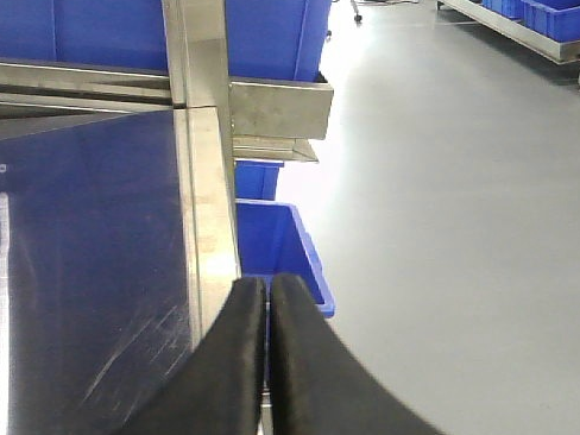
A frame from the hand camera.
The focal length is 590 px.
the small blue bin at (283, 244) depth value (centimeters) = 127.2
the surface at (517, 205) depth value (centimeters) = 200.0
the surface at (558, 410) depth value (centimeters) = 129.8
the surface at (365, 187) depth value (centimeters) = 211.4
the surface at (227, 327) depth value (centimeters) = 9.6
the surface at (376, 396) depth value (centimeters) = 7.7
